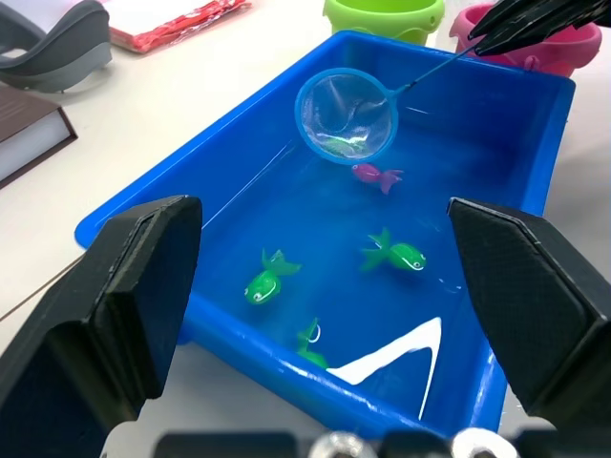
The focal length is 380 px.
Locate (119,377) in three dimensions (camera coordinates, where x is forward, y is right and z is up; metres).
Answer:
(0.060, -0.030, -0.025)

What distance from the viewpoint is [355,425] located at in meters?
0.116

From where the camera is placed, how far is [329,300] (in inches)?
8.21

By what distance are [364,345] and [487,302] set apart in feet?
0.386

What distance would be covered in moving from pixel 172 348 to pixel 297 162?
0.230 m

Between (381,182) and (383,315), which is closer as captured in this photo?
(383,315)

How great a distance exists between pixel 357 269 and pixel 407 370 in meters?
0.065

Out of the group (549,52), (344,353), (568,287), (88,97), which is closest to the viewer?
(568,287)

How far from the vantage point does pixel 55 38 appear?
34.6 centimetres

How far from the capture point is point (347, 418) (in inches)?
4.58

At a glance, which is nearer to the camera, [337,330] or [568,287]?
[568,287]

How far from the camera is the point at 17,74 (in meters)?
0.363

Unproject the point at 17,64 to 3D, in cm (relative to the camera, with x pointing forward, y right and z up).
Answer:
(35.4, -27.5, 15.6)

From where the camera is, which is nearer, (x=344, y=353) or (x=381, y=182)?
(x=344, y=353)

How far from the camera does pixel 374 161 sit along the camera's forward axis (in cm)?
28.7

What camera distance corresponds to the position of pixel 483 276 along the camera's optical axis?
0.081 m

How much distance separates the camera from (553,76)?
0.244 m

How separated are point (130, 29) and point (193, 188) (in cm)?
37.9

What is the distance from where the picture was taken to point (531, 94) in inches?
10.08

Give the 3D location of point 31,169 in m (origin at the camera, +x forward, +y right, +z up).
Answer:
(0.327, -0.242, 0.050)

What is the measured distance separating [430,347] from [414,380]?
19 millimetres

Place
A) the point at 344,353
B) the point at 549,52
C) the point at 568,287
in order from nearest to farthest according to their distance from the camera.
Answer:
the point at 568,287 < the point at 344,353 < the point at 549,52

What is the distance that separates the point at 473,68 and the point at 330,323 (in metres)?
0.210
